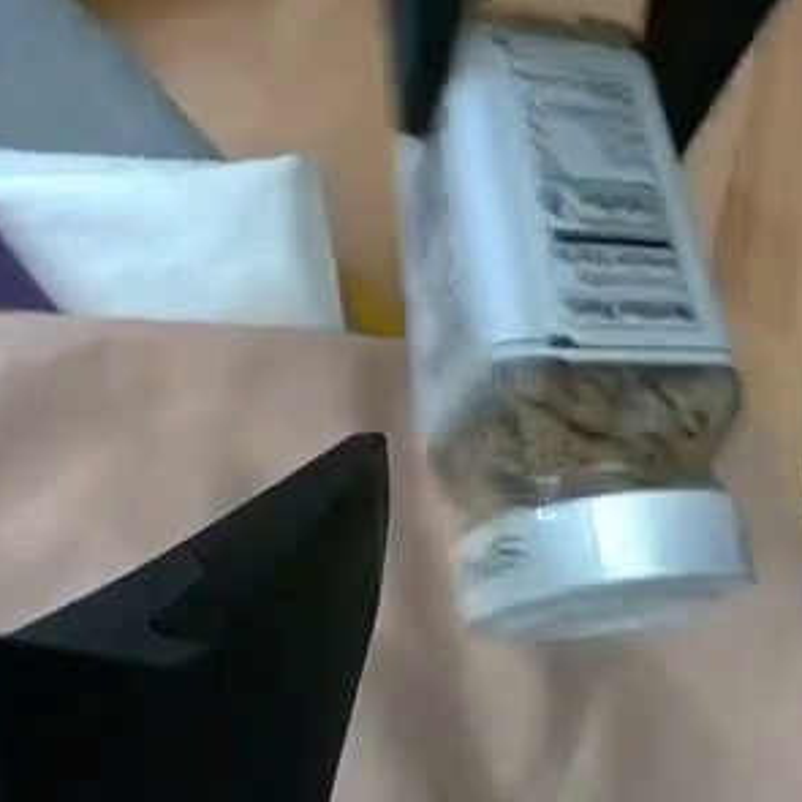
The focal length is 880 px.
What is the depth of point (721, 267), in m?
0.284
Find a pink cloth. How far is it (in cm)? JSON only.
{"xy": [66, 436], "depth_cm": 17.9}
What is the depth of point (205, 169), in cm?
21.7
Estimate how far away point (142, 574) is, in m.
0.068
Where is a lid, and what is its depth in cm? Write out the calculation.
Position in the image: (596, 566)
Opposite edges: (458, 585), (743, 545)
Size in the image = √((743 − 458)² + (585 − 545)²) = 288 px
True size ≈ 4.0 cm
Depth = focal length × true size ÷ size in the image = 880 × 4.0 ÷ 288 = 12.2 cm
